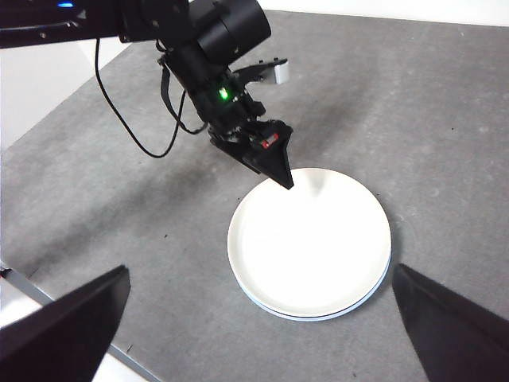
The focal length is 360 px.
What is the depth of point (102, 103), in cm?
78.9
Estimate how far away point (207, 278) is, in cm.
47.6
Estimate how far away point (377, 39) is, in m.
0.727
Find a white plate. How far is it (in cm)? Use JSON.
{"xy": [310, 244], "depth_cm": 47.5}
